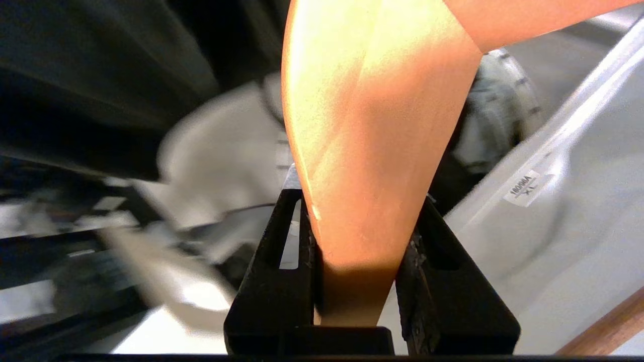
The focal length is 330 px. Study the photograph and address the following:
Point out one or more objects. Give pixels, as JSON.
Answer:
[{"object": "wooden hanger", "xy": [372, 126]}, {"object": "pale garment", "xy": [579, 242]}]

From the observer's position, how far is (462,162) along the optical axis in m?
0.46
